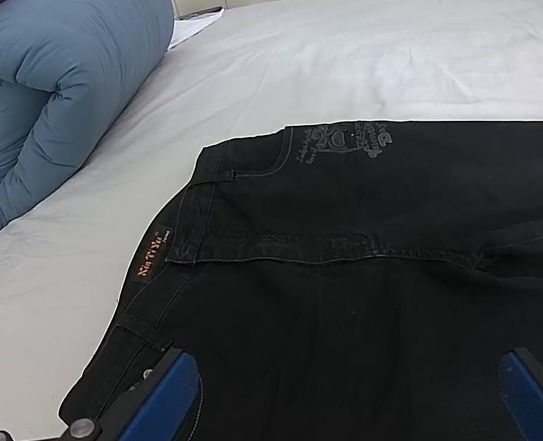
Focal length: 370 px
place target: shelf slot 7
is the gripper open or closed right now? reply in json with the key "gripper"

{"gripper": "open"}

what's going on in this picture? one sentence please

a pair of black pants is laid out on a white sheet, with a rolled-up blue-grey bedding item at the upper left and blue gripper fingers at the bottom.

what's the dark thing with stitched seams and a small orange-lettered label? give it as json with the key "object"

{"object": "black pants"}

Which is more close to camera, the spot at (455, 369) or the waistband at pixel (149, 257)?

the spot at (455, 369)

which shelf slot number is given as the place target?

the place target is shelf slot 7.

